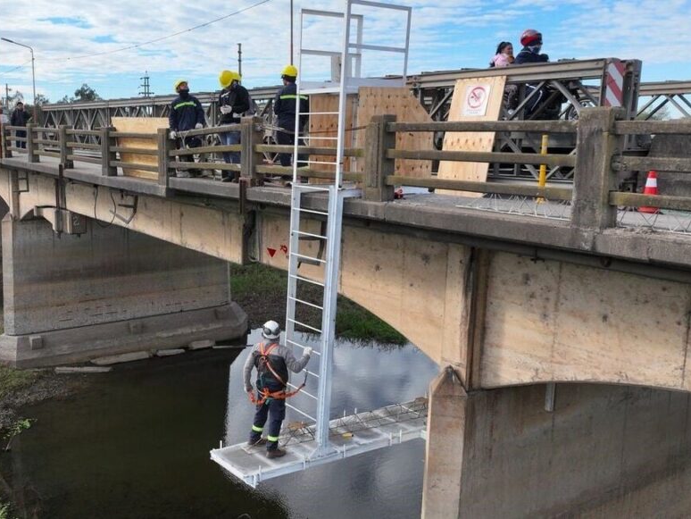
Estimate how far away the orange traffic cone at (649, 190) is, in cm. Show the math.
Edges: (649, 171), (649, 214)
True span ≈ 32.4 cm
Apparent span = 214 - 171 = 43 px
Focal length ≈ 720 px
Depth = focal length * true span / apparent span = 720 * 32.4 / 43 = 542.5 cm
